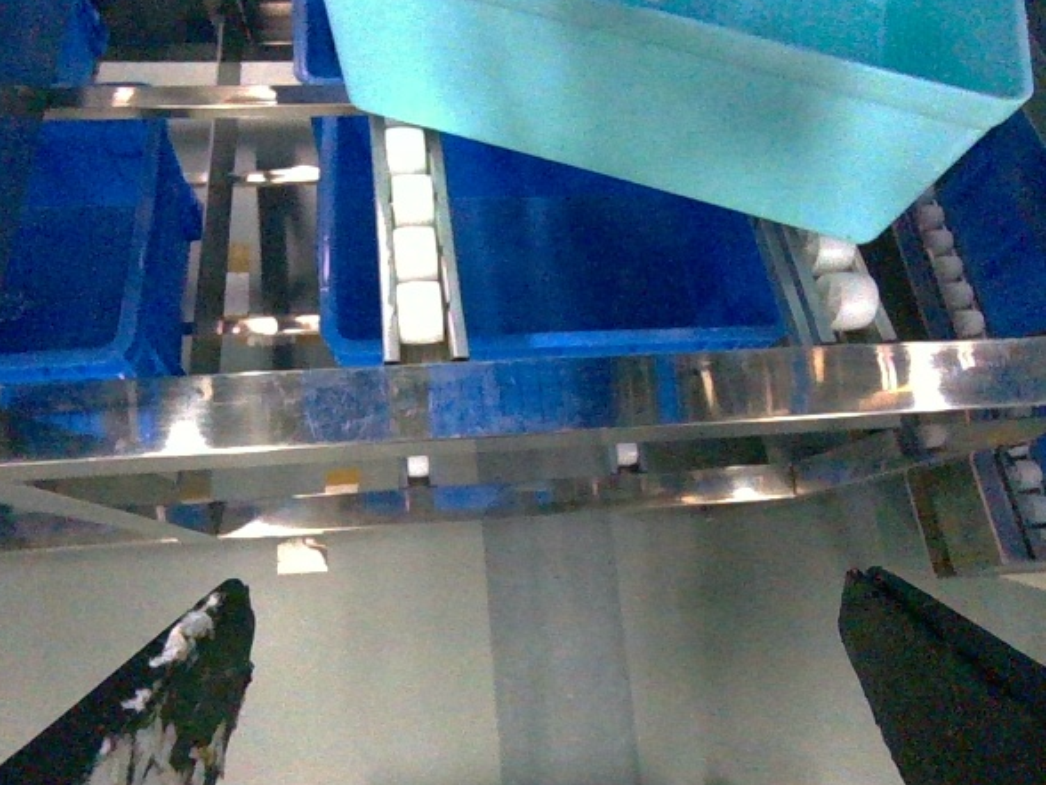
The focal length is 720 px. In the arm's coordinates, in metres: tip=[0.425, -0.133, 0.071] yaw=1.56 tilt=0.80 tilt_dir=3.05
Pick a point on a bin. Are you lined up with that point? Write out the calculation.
Bin: pixel (673, 88)
Spot straight below the gripper: (480, 617)
Error right in the picture ≈ 0.093 m
Error up in the picture ≈ 0.234 m
Picture right, in the arm's axes = (cos(yaw), sin(yaw)) = (cos(1.56), sin(1.56)) = (0.011, 1.000)
Picture up, in the arm's axes = (-sin(yaw), cos(yaw)) = (-1.000, 0.011)
Move = error right × picture right + error up × picture up = 0.093 × (0.011, 1.000) + 0.234 × (-1.000, 0.011) = (-0.233, 0.096) m
Target = tip + move = (0.425, -0.133) + (-0.233, 0.096) = (0.192, -0.037) m
Distance to move = √((-0.233)² + 0.096²) = 0.252 m
Lined up (within 0.02 m)? 0.252 ≥ 0.02, so no
